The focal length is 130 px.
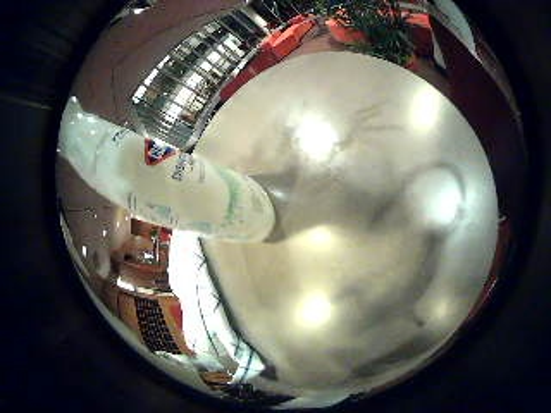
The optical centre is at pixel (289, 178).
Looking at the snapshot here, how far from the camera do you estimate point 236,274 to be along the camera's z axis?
0.132 meters

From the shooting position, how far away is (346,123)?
0.380 ft

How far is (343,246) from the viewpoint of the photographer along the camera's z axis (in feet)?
0.274

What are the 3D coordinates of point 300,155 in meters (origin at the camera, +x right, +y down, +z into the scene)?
(0.009, -0.018, 0.137)

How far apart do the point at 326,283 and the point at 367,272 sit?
0.033 m

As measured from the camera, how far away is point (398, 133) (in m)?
0.083

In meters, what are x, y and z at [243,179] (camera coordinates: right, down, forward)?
(-0.049, 0.008, 0.126)

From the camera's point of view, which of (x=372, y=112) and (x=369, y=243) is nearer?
(x=369, y=243)

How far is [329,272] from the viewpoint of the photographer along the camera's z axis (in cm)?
8.1

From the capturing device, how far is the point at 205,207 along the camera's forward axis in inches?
2.93

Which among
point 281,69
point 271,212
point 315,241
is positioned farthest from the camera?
point 281,69

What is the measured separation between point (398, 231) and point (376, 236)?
16mm

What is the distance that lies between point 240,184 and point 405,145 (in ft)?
0.463

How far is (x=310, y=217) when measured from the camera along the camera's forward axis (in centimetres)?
10.7

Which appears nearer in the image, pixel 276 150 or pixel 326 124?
pixel 326 124

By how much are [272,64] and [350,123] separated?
0.728 metres

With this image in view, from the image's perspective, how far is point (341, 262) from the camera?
7.9 cm
